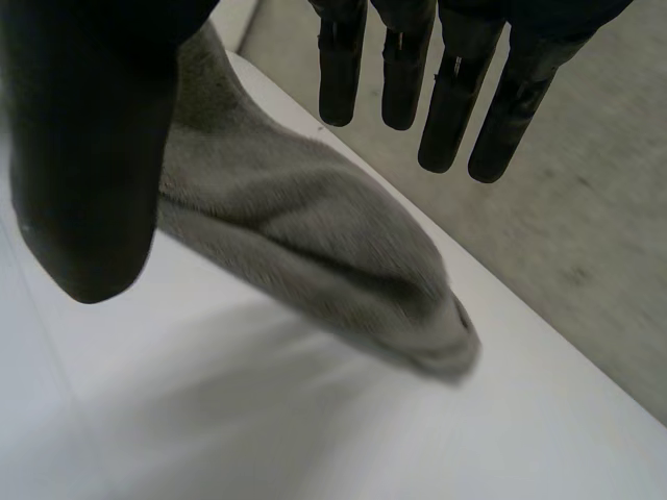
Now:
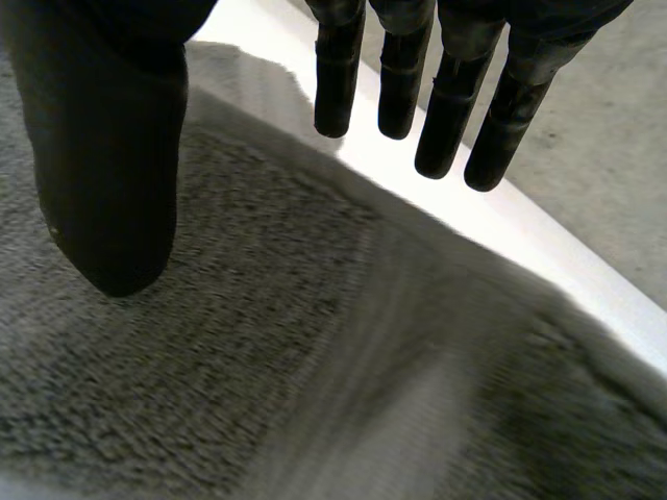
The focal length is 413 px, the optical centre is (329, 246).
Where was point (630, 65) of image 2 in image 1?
[659, 215]
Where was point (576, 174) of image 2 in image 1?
[609, 315]
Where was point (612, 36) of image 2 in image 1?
[639, 187]
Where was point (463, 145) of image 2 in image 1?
[489, 273]
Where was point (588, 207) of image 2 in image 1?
[623, 350]
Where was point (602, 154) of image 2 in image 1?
[636, 298]
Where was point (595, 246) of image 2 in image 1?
[634, 391]
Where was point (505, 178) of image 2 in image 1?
[534, 310]
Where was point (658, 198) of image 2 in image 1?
out of view
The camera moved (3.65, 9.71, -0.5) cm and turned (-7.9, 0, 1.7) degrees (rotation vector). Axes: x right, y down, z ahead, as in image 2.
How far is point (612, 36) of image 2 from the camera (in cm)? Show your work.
Same point in image 1: (639, 187)
Lens distortion: small
With the camera's turn undone = (639, 187) rotated by (7.9, 0, -1.7) degrees = (646, 118)
Disparity in y = 118 - 36 = 82 px
Pixels from centre = 118 - 246 = -128 px
Depth = (focal length * move down - pixels from centre * move ahead) / disparity = (413 * 9.71 - (-128) * (-0.5)) / 82 = (4010.23 - 64) / 82 = 3946.23 / 82 = 48.1 cm
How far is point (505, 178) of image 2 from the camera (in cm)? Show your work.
Same point in image 1: (534, 310)
Lens distortion: small
With the camera's turn undone = (534, 310) rotated by (7.9, 0, -1.7) degrees = (533, 247)
Disparity in y = 247 - 178 = 69 px
Pixels from centre = 247 - 246 = 1 px
Depth = (focal length * move down - pixels from centre * move ahead) / disparity = (413 * 9.71 - 1 * (-0.5)) / 69 = (4010.23 - (-0.5)) / 69 = 4010.73 / 69 = 58.1 cm
